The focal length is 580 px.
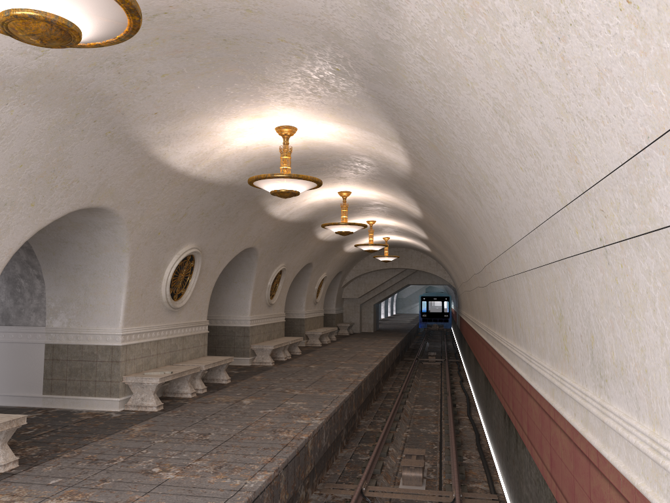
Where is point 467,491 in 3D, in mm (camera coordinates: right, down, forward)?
(1842, 3334, 8068)

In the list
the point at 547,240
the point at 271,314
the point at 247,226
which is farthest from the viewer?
the point at 271,314

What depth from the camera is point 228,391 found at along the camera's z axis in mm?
10603

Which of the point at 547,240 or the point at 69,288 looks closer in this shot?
the point at 547,240

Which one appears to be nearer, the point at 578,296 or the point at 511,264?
the point at 578,296

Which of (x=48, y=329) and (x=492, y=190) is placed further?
(x=48, y=329)

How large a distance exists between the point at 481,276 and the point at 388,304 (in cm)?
4608

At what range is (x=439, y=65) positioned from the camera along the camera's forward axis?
11.8ft

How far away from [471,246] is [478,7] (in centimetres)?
677

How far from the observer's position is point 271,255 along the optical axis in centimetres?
1491

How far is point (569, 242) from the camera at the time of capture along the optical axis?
305 cm

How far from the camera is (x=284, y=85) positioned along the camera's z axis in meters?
6.22

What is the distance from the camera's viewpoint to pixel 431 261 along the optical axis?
26.4 meters

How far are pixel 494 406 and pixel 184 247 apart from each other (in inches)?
240

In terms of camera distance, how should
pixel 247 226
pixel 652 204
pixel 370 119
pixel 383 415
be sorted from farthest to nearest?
pixel 383 415, pixel 247 226, pixel 370 119, pixel 652 204

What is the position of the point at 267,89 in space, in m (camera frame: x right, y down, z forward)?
(-0.75, -1.78, 6.39)

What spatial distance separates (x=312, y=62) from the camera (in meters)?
5.34

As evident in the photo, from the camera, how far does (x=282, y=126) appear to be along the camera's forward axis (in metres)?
7.74

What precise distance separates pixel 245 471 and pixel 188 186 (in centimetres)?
457

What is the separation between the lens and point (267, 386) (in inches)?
444

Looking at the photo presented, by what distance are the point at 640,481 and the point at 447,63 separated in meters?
2.38

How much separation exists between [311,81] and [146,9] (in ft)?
5.97

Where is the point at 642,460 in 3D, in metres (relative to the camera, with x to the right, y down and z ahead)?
(1.23, 0.83, 2.32)
